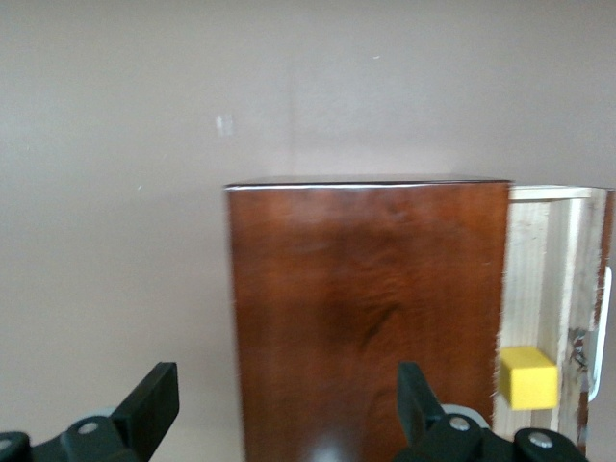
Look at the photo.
Question: The point at (226, 30) and the point at (57, 257): distance? In centimetres, please. No need to be exact.
Answer: 44 centimeters

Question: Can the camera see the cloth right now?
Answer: no

Question: Camera distance of the drawer at pixel (539, 279)? In centimetres, please. No need to be exact. If something is missing from the image, reply "N/A".
Answer: 44 centimeters

Question: In the actual world, the point at (480, 217) is how far from the point at (422, 86)? In centimetres, please. No need to be exact.
Answer: 26 centimeters

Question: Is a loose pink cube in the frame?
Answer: no

Question: depth of the box at pixel (366, 308)
In centimetres, please. No need to be exact. If something is missing from the image, reply "N/A".
Answer: 35 centimeters

Question: Report the point-to-point distance between the point at (294, 351) and the block at pixel (527, 377). In centimetres, please. No need to be exact. If something is missing from the image, reply "N/A".
Answer: 25 centimeters

